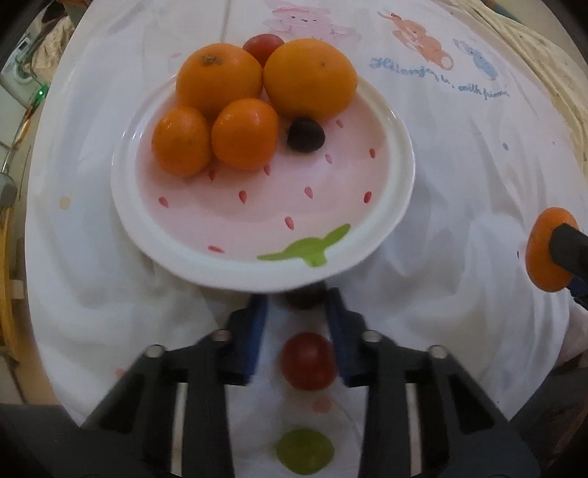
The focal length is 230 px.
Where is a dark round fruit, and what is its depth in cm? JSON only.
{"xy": [305, 133], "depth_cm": 13.2}
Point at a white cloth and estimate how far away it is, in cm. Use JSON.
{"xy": [448, 279], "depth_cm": 12.8}
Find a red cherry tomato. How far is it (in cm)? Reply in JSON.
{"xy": [307, 359], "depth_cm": 9.8}
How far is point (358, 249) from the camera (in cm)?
10.6
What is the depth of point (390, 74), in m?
0.17
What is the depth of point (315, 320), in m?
0.12
